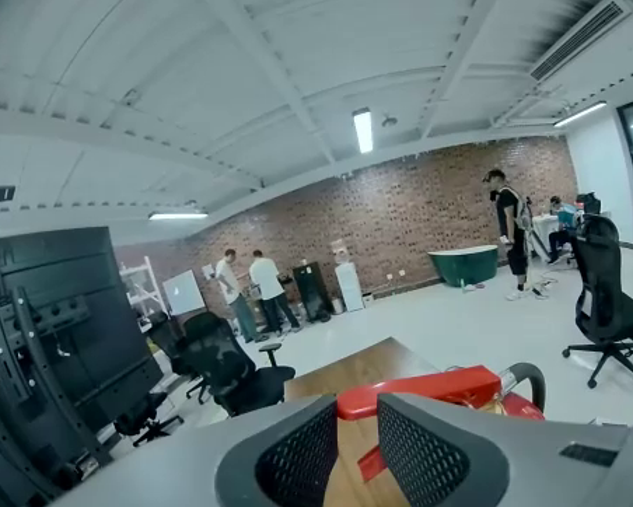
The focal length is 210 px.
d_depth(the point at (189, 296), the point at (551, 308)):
3.31 m
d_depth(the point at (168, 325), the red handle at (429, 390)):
2.30 m
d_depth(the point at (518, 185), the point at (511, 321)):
1.36 m
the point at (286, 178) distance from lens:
4.18 m
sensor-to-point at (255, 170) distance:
3.80 m
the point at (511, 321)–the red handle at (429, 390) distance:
2.56 m
